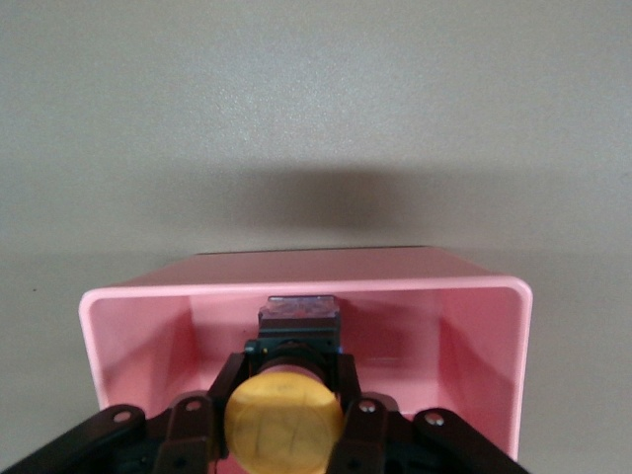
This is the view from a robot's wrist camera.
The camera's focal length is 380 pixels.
<question>Can you tell how far point (330,353) is from the camera? Answer in centimetres. Answer in JSON.</question>
<answer>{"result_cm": 15.1}</answer>
<question>Find the yellow button and give the pixel. Answer in JSON.</question>
<answer>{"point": [285, 420]}</answer>
<question>The pink box near (295,289) nearer to the lens than point (298,39)? Answer in JSON.</question>
<answer>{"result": true}</answer>
